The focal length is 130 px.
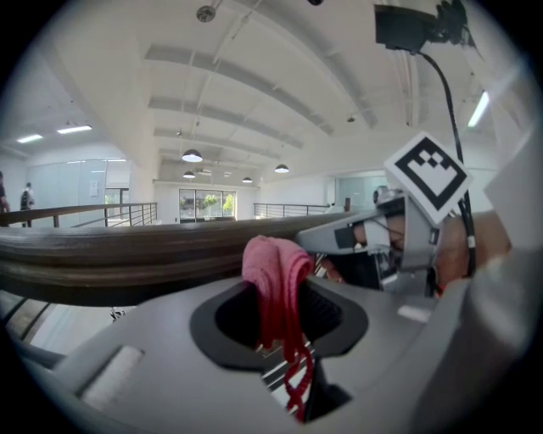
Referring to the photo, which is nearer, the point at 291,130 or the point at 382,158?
the point at 382,158

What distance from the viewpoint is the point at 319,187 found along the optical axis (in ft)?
16.127

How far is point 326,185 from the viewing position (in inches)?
187.83

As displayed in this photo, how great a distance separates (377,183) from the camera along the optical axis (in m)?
4.162

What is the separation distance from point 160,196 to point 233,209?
3.939 metres

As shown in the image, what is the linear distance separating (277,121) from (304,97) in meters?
1.283

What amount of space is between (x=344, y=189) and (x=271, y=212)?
3.779 metres

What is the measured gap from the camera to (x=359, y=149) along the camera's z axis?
3.561 metres

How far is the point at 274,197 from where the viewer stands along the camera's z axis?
6.717 m

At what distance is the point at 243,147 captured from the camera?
4898 millimetres

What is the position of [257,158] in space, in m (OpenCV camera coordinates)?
(-0.743, -2.667, 6.054)

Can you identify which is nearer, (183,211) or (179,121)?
(179,121)

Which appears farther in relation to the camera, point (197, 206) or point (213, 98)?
point (197, 206)

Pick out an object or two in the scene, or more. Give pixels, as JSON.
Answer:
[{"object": "handrail", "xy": [119, 253]}, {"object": "cloth", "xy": [276, 269]}]

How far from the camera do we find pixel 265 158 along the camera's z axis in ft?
19.749

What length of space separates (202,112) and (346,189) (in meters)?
5.993

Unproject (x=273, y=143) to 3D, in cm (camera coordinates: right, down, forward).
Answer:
(5.0, -285.6, 498.9)

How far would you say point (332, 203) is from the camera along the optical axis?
5527 millimetres
